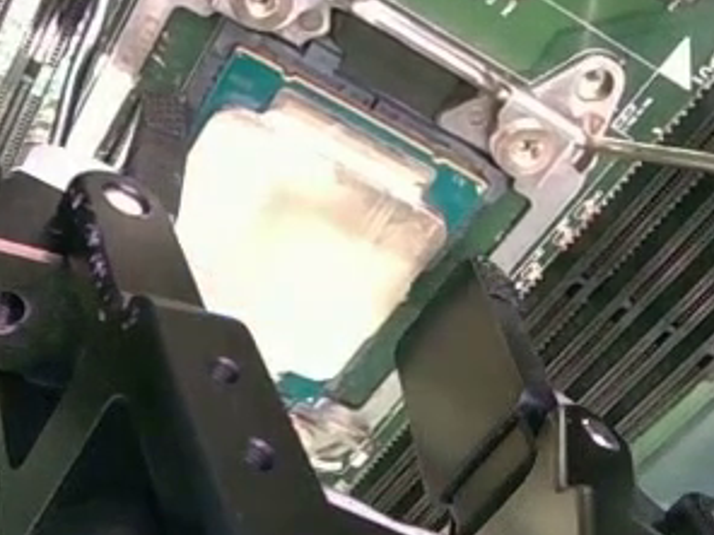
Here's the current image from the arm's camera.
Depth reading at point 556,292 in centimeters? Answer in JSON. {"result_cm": 17.1}
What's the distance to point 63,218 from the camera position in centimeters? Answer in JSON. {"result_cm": 10.8}
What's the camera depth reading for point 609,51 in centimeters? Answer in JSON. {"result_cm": 14.8}
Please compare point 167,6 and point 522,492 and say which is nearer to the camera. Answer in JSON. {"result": "point 522,492"}
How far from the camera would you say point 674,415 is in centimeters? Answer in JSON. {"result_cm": 18.8}
